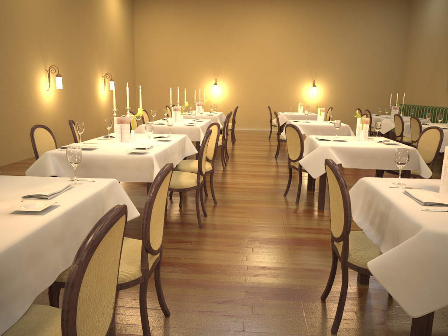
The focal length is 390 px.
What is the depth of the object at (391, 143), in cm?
448.5
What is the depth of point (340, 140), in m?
4.712
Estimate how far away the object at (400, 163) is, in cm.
246.2
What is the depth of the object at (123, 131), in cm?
422.2
